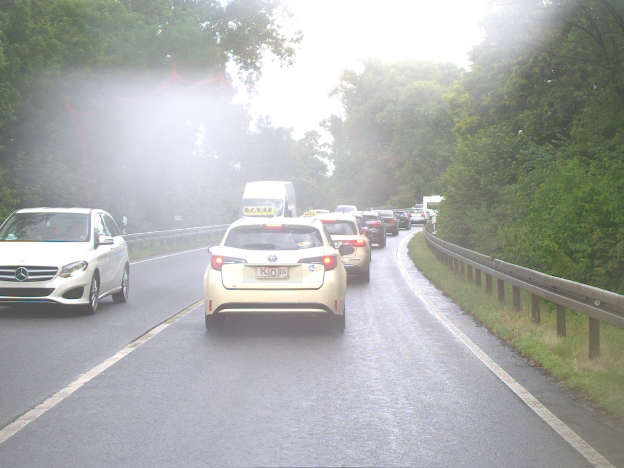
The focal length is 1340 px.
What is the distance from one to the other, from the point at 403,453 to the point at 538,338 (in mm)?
6402

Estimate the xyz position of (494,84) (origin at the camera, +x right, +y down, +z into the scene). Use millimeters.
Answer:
(6189, -5025, 45194)

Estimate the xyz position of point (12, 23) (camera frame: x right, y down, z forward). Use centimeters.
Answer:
(-829, -580, 3709)

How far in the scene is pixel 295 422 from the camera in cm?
963

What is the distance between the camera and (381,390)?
11485mm

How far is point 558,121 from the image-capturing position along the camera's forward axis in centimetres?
4323

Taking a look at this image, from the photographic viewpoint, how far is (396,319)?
741 inches

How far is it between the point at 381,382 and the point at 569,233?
11363mm

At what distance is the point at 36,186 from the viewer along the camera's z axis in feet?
147

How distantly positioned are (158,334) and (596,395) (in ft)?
23.0

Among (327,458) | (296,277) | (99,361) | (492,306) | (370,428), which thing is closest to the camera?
(327,458)

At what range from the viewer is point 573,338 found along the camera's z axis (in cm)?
1525

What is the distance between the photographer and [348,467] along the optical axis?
7967mm

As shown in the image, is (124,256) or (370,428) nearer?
(370,428)

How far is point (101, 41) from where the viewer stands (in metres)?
50.9

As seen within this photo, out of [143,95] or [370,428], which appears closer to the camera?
[370,428]

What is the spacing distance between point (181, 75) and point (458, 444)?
51693 millimetres

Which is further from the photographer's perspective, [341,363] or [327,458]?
[341,363]

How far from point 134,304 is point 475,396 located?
11530mm

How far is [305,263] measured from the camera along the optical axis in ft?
51.5

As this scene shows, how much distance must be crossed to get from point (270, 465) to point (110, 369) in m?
4.83

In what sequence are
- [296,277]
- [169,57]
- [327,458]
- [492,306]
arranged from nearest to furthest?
[327,458], [296,277], [492,306], [169,57]

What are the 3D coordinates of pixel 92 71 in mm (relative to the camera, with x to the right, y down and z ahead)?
(-7708, -5672, 46963)
